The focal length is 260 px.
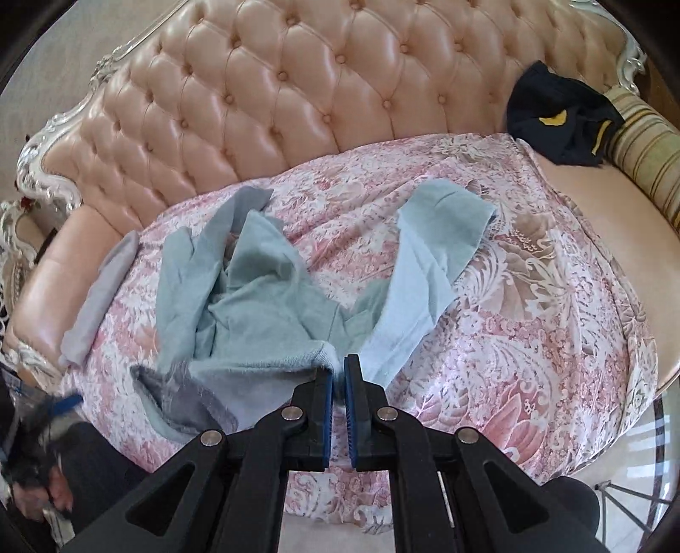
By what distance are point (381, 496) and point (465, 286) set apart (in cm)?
19.4

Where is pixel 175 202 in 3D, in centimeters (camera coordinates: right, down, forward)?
(-45.6, -25.7, 62.1)

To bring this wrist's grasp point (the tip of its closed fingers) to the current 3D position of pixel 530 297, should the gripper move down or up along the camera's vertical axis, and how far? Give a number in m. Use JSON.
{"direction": "up", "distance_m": 0.032}

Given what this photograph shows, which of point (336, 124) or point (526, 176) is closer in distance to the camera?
point (526, 176)

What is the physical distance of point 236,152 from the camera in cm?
53.9

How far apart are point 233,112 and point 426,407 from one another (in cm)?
64.5

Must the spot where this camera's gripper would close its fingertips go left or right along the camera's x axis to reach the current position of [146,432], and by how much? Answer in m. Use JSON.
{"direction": "left", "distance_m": 0.232}

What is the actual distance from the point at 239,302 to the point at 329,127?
46.3 cm

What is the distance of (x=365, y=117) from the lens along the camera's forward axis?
1.611 feet

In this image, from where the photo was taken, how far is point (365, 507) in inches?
6.11

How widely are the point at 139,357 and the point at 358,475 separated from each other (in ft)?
1.046

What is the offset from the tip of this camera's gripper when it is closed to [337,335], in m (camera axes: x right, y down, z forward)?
(0.002, 0.000, 0.088)

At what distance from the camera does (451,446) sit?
0.065m

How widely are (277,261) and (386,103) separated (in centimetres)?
47.3

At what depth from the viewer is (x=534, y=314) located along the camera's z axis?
0.184 metres

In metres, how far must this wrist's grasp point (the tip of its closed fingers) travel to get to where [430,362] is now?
0.099

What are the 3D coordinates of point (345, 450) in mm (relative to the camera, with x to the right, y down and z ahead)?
(9, 121, 175)

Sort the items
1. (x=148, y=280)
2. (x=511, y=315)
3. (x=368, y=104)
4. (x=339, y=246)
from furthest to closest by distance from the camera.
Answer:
1. (x=368, y=104)
2. (x=148, y=280)
3. (x=339, y=246)
4. (x=511, y=315)

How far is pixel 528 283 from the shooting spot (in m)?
0.201

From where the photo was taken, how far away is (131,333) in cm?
31.5

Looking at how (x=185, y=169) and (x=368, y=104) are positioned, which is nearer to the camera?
(x=368, y=104)

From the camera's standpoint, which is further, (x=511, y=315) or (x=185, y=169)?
(x=185, y=169)

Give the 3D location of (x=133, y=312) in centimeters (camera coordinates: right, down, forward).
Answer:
(-33.7, 3.3, 34.5)

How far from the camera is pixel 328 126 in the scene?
0.508 meters

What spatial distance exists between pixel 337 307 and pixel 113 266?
1.809 feet

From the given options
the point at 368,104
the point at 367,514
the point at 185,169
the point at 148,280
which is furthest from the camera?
the point at 185,169

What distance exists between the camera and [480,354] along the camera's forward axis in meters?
0.183
